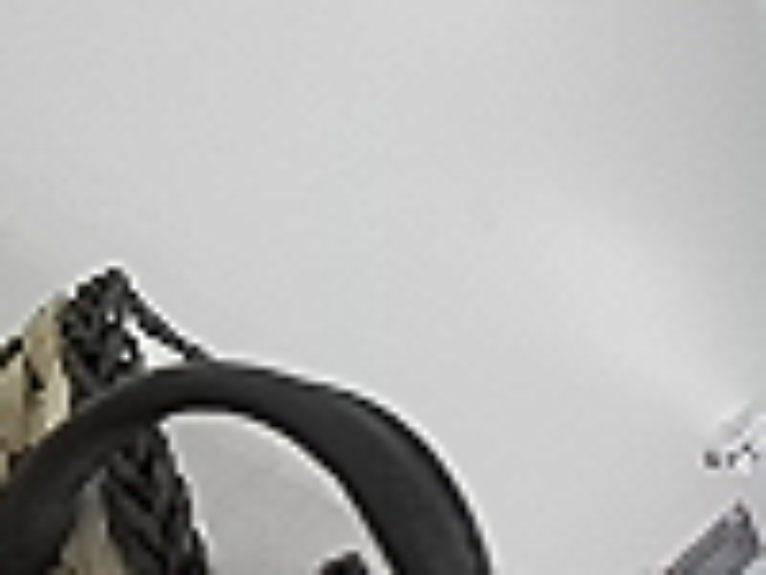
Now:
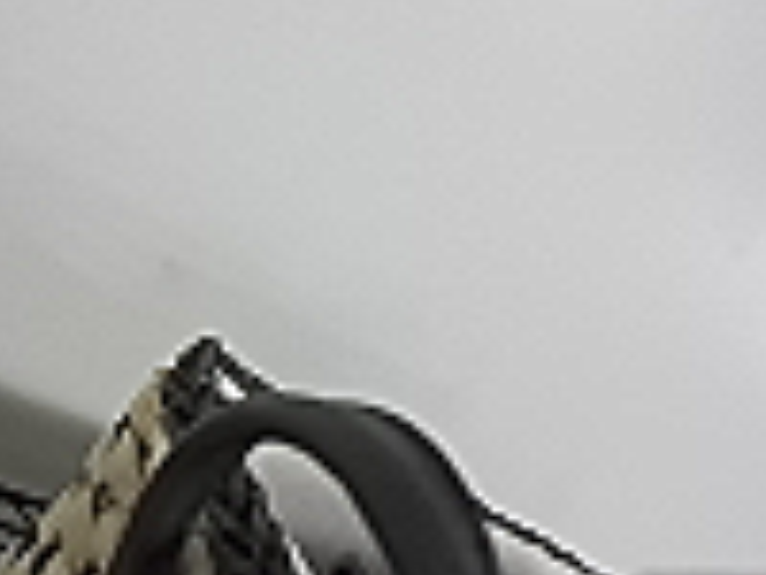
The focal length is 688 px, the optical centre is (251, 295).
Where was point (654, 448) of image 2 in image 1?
[426, 385]
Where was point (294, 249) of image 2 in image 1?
[103, 201]
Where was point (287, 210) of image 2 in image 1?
[95, 166]
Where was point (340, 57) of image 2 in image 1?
[140, 34]
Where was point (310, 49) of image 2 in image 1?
[112, 26]
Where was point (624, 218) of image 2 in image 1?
[391, 188]
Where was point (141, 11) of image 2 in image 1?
out of view
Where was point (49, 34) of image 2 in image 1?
out of view
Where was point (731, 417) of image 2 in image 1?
[487, 360]
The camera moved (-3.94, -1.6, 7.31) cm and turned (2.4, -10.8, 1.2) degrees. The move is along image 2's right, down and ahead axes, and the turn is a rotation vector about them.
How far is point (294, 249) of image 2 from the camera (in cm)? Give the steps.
Match in image 1: (103, 201)
Lens distortion: small
With the camera's turn undone = (103, 201) rotated by (-2.4, 10.8, -1.2) degrees = (234, 234)
Parallax in x = 234 − 294 = -60 px
Pixels from centre = 234 − 251 = -17 px
Depth = (focal length × move right − pixels from centre × move ahead) ÷ parallax = (688 × (-3.94) − (-17) × 7.31) ÷ (-60) = (-2710.72 − (-124.27)) ÷ (-60) = -2586.45 ÷ (-60) = 43.1 cm
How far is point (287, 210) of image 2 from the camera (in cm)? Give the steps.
Match in image 1: (95, 166)
Lens distortion: small
With the camera's turn undone = (95, 166) rotated by (-2.4, 10.8, -1.2) degrees = (226, 200)
Parallax in x = 226 − 287 = -61 px
Pixels from centre = 226 − 251 = -25 px
Depth = (focal length × move right − pixels from centre × move ahead) ÷ parallax = (688 × (-3.94) − (-25) × 7.31) ÷ (-61) = (-2710.72 − (-182.75)) ÷ (-61) = -2527.97 ÷ (-61) = 41.4 cm
